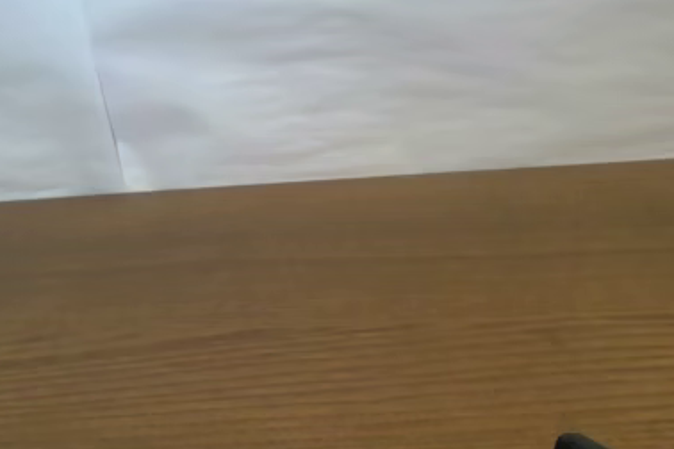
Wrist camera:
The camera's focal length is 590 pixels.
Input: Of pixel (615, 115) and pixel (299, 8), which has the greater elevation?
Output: Pixel (299, 8).
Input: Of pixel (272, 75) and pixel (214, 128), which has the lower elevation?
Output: Pixel (214, 128).
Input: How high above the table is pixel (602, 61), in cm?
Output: Approx. 10.3 cm.
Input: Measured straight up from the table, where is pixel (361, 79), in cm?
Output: Approx. 10.4 cm.
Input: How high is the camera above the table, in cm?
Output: Approx. 25.3 cm.
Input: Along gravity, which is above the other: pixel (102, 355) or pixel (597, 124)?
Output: Pixel (597, 124).
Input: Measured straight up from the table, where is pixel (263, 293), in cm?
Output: Approx. 0.0 cm.
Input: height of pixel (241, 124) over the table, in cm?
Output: Approx. 6.9 cm.
